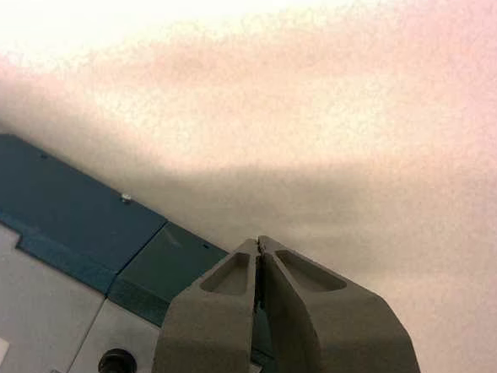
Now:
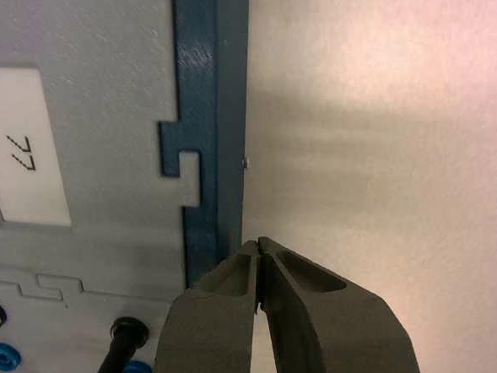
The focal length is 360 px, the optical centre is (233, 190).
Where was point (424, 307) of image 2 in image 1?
out of view
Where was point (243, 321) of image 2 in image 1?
on the gripper
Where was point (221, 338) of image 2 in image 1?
on the gripper
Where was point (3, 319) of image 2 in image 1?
out of view
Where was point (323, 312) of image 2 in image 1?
on the gripper
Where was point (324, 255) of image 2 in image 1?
out of view
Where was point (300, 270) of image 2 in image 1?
on the gripper
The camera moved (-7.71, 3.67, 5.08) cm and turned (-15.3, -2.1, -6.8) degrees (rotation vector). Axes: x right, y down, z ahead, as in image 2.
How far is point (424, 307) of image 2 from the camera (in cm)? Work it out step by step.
Same point in image 1: out of view, so can't triangulate
Estimated depth ~ 20.7 cm
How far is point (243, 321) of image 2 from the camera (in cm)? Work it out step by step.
Same point in image 1: it moves with the camera, so can't triangulate
Estimated depth ~ 7.4 cm
